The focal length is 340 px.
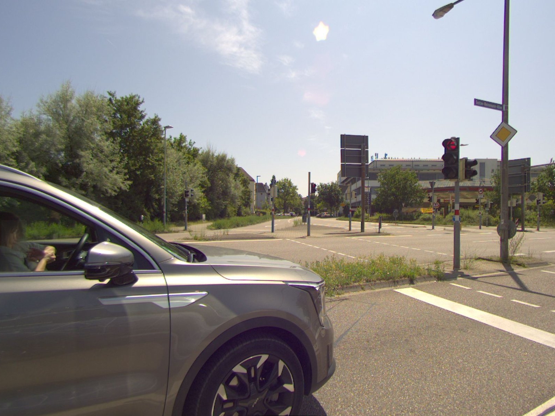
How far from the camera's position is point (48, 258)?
292cm

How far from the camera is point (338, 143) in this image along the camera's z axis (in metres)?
24.2

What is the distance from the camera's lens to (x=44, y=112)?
22.0 meters

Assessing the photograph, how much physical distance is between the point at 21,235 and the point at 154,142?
89.8 feet

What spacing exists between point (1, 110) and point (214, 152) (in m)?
25.3

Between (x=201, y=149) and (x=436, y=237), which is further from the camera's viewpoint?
(x=201, y=149)

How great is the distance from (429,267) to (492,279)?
135 centimetres

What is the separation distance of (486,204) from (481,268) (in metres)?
41.8

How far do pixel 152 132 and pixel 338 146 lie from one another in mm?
14807

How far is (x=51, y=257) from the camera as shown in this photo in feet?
9.60

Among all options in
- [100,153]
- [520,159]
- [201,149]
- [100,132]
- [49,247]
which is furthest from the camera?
[201,149]

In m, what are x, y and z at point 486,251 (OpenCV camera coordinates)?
(7.61, 1.53, 12.23)

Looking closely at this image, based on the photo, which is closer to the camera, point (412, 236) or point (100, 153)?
point (412, 236)

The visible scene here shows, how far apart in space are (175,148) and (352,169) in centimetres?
1778

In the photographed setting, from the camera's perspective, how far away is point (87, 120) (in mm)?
21789

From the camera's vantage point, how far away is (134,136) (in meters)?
26.9

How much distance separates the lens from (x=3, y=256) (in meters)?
2.30

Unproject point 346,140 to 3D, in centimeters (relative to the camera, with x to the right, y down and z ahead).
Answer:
(499, -466, 2443)

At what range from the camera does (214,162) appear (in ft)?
145

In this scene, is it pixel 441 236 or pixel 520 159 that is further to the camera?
pixel 520 159

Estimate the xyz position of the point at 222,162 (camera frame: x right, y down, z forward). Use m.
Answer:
(-6.90, -5.58, 43.64)

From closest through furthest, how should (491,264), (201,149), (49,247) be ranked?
(49,247) < (491,264) < (201,149)

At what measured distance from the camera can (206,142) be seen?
44966mm
